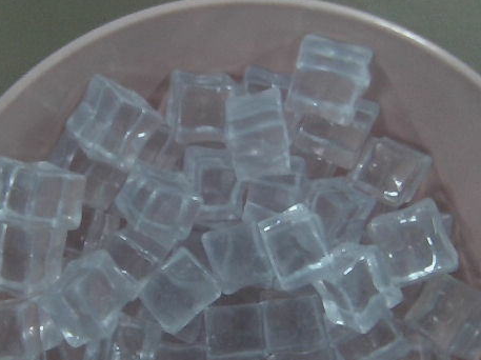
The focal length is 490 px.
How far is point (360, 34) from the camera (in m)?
0.16
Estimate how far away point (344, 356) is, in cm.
18.1
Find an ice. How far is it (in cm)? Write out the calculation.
Location: (453, 314)
Opposite edges: (436, 346), (473, 288)
Span in the image = √((473 - 436)² + (346 - 288)²) = 69 px
Actual span ≈ 2.5 cm
Depth = focal length × actual span / span in the image = 490 × 2.5 / 69 = 17.8 cm
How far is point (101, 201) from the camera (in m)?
0.18
